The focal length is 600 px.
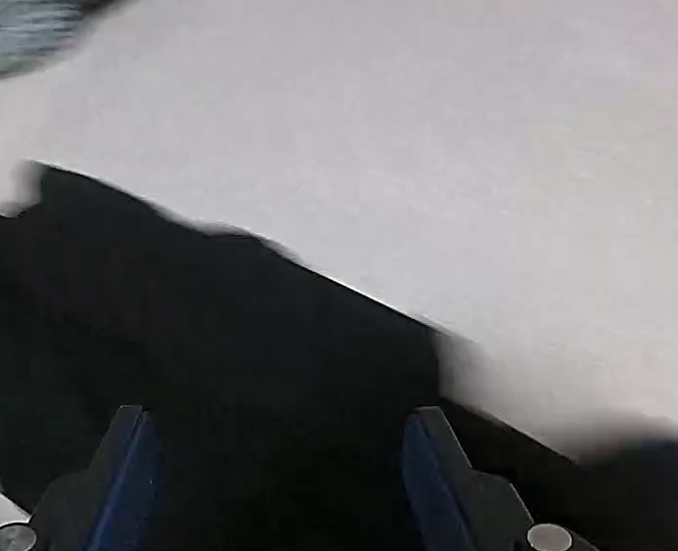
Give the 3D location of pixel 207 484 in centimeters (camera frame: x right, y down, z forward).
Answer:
(-4.7, 7.8, 21.0)

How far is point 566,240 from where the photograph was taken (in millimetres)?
262

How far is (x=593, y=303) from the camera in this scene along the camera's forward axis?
9.37 inches

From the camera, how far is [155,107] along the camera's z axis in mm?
402

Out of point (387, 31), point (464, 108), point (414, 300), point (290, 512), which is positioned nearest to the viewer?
point (290, 512)

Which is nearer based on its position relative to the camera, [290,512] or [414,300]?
[290,512]

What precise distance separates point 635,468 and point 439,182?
6.73 inches

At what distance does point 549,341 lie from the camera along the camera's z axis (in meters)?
0.231

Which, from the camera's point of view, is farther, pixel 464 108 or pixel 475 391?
pixel 464 108

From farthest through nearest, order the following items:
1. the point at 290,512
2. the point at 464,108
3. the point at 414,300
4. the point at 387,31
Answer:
the point at 387,31, the point at 464,108, the point at 414,300, the point at 290,512

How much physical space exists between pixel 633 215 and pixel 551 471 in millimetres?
140

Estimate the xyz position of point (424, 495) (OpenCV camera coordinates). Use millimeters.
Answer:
(16, 39, 102)

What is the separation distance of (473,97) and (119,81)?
0.278 metres

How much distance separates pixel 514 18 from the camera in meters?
0.396

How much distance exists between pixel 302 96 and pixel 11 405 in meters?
0.252

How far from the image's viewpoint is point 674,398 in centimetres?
20.3

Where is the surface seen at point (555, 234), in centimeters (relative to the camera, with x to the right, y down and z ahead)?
(10.0, -1.8, 26.5)

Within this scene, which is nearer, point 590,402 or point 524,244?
point 590,402

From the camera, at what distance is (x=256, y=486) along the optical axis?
0.676 feet

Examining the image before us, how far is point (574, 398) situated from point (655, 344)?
0.043m

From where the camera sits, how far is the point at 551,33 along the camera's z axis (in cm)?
37.4

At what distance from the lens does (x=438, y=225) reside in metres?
0.282

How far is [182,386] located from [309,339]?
5.6cm
